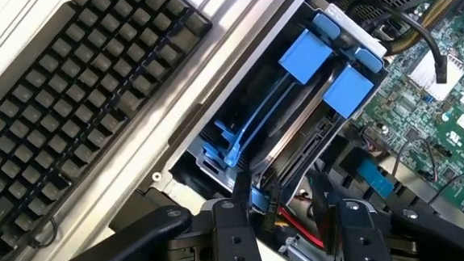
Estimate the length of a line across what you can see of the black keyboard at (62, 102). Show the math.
Actual size ≈ 10.4 cm
Endpoints: (25, 71), (110, 142)
Apparent size = √((110 − 25)² + (142 − 71)²) = 111 px
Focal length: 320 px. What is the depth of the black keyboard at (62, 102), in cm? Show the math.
Distance = focal length × actual size ÷ apparent size = 320 × 10.4 ÷ 111 = 30.0 cm
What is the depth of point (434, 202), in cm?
33.9
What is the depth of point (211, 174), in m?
0.186
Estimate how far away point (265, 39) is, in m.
0.170
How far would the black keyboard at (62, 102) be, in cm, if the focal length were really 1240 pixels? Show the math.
Distance = focal length × actual size ÷ apparent size = 1240 × 10.4 ÷ 111 = 116.2 cm
